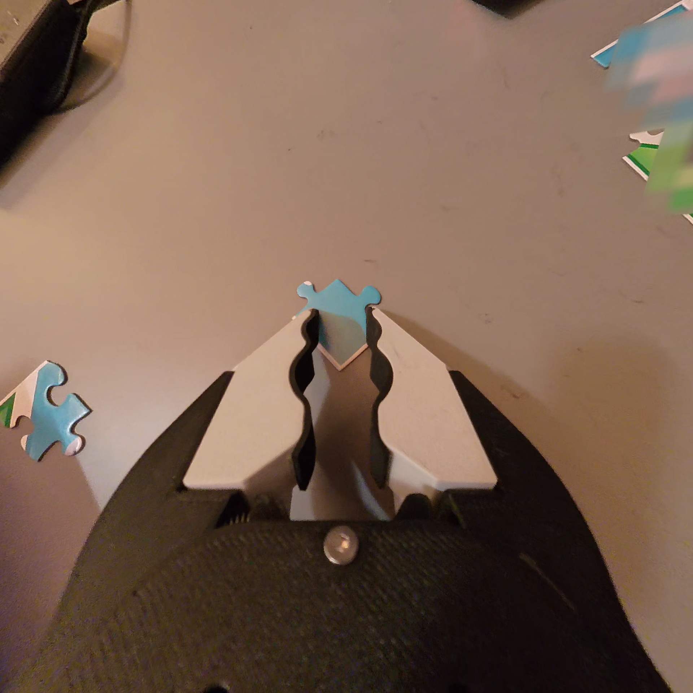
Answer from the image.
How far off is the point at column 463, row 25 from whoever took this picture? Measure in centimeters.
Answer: 19.4 centimeters
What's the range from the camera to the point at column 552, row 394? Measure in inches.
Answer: 5.6 inches
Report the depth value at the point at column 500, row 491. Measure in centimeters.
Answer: 6.3 centimeters
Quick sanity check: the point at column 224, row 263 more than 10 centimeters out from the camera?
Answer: yep
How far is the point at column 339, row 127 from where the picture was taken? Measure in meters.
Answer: 0.181 meters
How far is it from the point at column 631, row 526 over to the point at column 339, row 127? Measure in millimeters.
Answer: 257 millimeters
